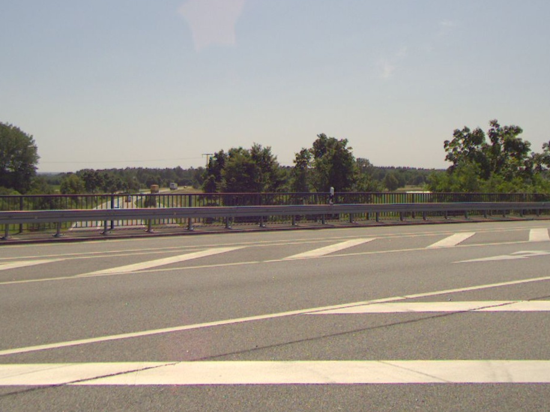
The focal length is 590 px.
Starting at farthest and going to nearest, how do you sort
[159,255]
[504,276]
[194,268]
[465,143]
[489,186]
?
[465,143], [489,186], [159,255], [194,268], [504,276]

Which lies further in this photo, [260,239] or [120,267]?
[260,239]

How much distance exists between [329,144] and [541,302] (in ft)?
152

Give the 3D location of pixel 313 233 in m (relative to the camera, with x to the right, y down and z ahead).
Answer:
(0.98, 0.69, 15.91)

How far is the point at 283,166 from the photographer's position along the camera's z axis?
48.9 metres

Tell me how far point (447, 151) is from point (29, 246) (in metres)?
34.6

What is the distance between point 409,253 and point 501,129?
3010cm

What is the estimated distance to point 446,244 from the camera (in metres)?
13.2

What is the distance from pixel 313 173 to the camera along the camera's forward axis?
59710mm

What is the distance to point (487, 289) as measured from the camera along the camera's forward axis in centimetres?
772

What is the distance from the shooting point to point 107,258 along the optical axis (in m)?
10.5

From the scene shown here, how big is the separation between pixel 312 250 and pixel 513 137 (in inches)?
1158

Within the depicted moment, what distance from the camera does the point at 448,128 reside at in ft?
138

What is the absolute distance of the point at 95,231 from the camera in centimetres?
1518

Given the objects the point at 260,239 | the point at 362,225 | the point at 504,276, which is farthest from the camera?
the point at 362,225

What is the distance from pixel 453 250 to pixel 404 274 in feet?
11.7

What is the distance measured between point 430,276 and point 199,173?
5476 cm

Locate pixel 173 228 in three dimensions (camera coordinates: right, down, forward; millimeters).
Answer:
(-2885, 593, 16510)

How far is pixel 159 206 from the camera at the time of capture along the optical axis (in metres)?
16.8

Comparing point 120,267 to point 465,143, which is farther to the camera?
point 465,143

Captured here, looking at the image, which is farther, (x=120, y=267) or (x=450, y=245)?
(x=450, y=245)

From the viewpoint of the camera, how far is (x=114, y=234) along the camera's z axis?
15500mm

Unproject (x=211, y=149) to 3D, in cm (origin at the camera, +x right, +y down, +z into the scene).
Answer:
(-671, -571, 6133)
